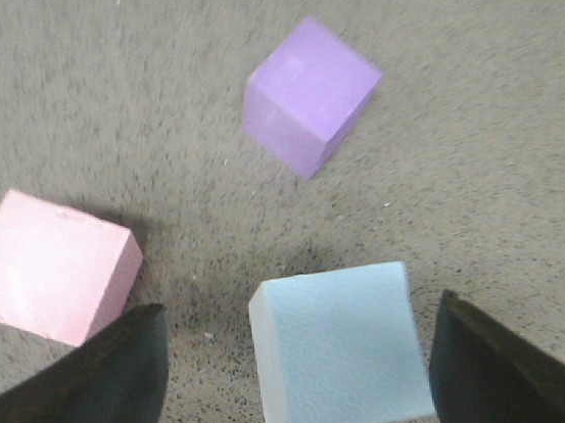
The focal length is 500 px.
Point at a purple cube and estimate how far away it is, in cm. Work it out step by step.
Position in the image: (307, 95)
Endpoints: (266, 148), (346, 44)
Size in pixels = √((346 − 266)² + (148 − 44)²) = 131 px
Actual size ≈ 8.3 cm
Depth = focal length × actual size ÷ size in pixels = 500 × 8.3 ÷ 131 = 31.7 cm
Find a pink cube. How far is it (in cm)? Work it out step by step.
Position in the image: (55, 269)
Endpoints: (33, 332), (73, 209)
Size in pixels = √((73 − 33)² + (332 − 209)²) = 129 px
Actual size ≈ 6.0 cm
Depth = focal length × actual size ÷ size in pixels = 500 × 6.0 ÷ 129 = 23.3 cm
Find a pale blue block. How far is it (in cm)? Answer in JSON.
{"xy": [338, 354], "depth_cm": 18.9}
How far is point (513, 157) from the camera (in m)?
0.378
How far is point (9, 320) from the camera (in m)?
0.230
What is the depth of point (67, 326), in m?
0.233
